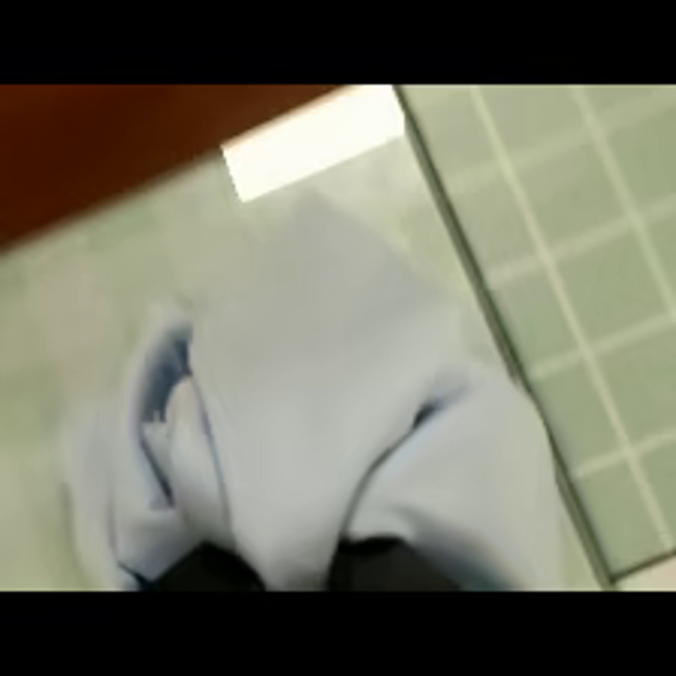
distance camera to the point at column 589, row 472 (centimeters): 36
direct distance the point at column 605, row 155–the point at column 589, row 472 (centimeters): 18
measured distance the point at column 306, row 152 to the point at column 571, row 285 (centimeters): 17
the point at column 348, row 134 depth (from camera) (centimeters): 41
